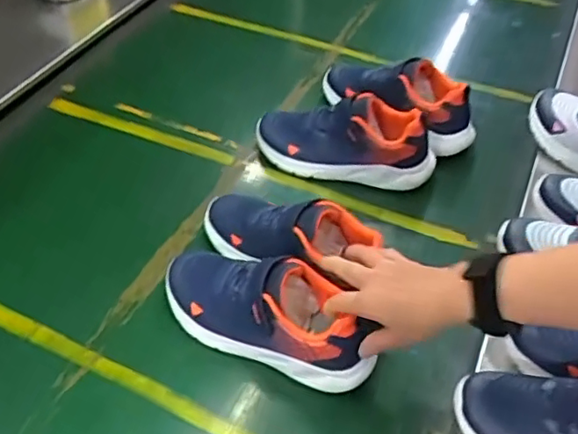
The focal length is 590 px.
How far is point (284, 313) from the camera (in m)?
0.584
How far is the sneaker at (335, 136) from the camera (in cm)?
81.7
